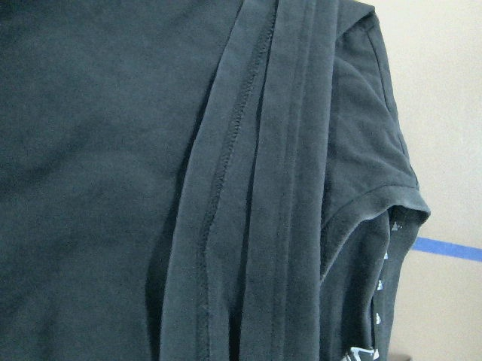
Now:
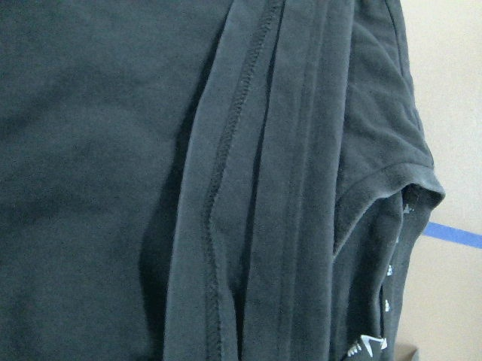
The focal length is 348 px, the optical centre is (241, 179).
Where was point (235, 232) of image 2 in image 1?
[231, 256]
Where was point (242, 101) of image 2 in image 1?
[234, 139]
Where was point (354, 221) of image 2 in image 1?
[341, 242]
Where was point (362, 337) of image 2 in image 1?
[352, 349]
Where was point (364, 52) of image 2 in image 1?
[348, 84]
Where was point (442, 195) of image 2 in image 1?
[427, 213]
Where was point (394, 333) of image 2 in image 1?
[386, 344]
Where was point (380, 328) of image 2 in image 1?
[372, 339]
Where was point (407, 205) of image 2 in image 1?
[396, 223]
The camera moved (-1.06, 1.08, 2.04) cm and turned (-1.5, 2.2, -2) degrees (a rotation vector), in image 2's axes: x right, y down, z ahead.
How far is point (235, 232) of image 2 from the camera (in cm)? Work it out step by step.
Same point in image 1: (231, 256)
Lens distortion: small
Without the rotation = (231, 256) rotated by (1.5, -2.2, 2) degrees = (215, 246)
Shift in x = 215 - 235 = -20 px
Pixels from centre = 215 - 241 = -26 px
Depth = (focal length × move right - pixels from centre × move ahead) / shift = (348 × (-1.06) - (-26) × 2.04) / (-20) = (-368.88 - (-53.04)) / (-20) = -315.84 / (-20) = 15.8 cm
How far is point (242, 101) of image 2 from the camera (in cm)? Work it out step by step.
Same point in image 1: (234, 139)
Lens distortion: small
Without the rotation = (234, 139) rotated by (1.5, -2.2, 2) degrees = (222, 129)
Shift in y = 129 - 101 = 28 px
Pixels from centre = 129 - 179 = -50 px
Depth = (focal length × move down - pixels from centre × move ahead) / shift = (348 × 1.08 - (-50) × 2.04) / 28 = (375.84 - (-102)) / 28 = 477.84 / 28 = 17.1 cm
